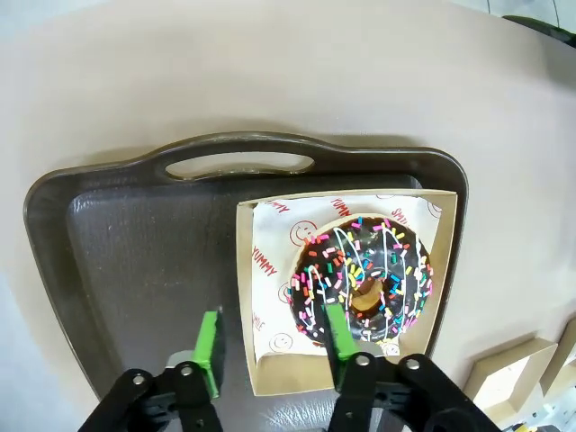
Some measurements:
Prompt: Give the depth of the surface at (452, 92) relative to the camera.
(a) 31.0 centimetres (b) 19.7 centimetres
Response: b

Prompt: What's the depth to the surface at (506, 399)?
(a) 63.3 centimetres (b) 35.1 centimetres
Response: b

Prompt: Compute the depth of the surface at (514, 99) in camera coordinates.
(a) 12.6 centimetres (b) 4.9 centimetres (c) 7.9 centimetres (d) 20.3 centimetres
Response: d

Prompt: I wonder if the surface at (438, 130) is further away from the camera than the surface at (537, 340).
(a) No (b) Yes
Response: a

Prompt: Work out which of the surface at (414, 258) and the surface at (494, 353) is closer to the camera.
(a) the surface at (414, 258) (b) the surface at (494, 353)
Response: a

